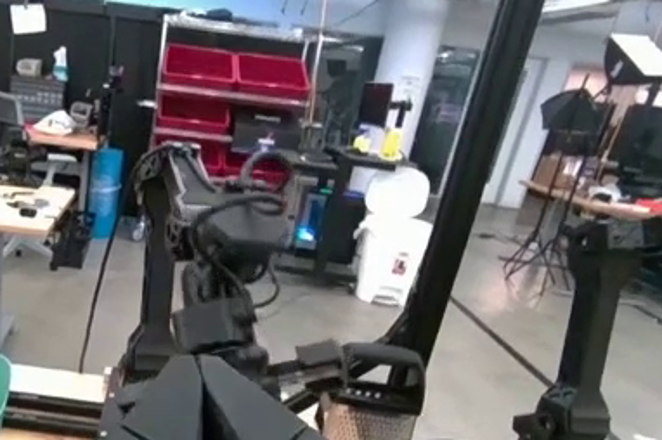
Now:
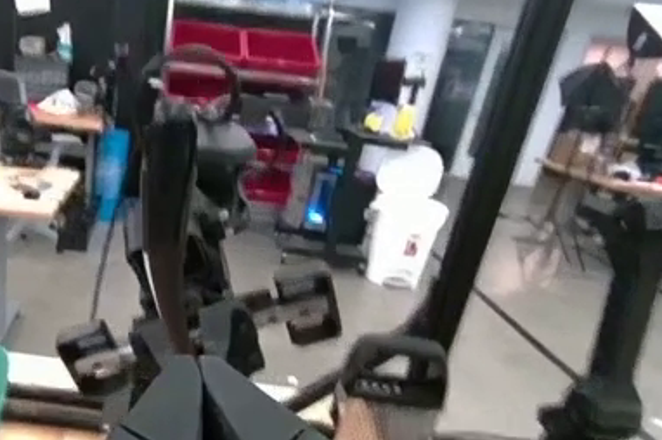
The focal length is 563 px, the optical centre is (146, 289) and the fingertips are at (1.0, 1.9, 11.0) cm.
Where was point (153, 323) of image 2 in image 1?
[151, 330]
